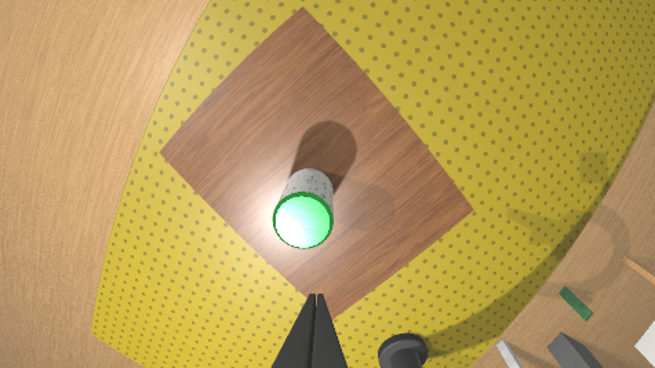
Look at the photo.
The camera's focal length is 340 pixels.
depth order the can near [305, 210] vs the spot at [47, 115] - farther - the spot at [47, 115]
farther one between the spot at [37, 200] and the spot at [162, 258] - the spot at [37, 200]
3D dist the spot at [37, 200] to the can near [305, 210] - 167.4 cm
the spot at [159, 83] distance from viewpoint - 115.2 cm
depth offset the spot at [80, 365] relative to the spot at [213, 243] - 105.1 cm
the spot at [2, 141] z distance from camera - 119.6 cm
